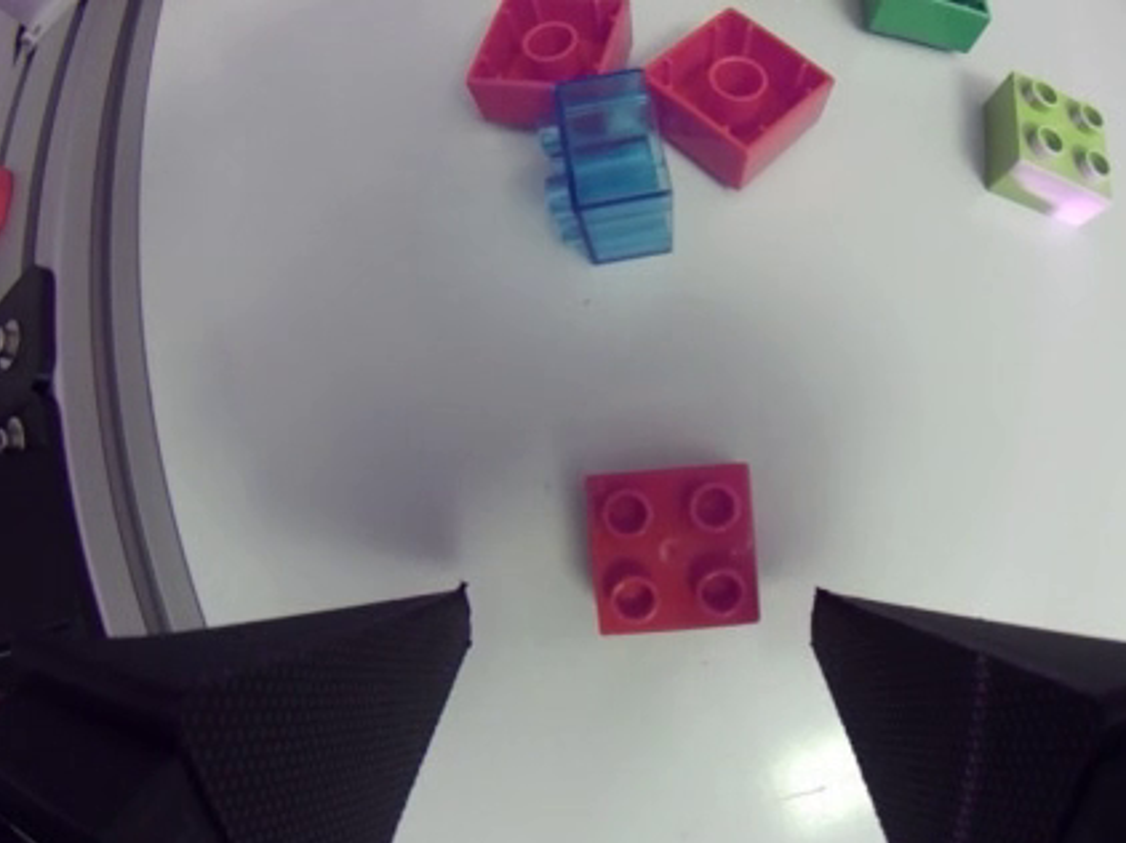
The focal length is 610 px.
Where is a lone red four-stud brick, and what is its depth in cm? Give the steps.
Position in the image: (673, 545)
Endpoints: (587, 556), (752, 542)
Size in the image = √((752 − 587)² + (556 − 542)²) = 166 px
Real size ≈ 3.2 cm
Depth = focal length × real size / size in the image = 610 × 3.2 / 166 = 11.8 cm
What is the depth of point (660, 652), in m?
0.13
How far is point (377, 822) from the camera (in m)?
0.07
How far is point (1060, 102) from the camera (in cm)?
11.2
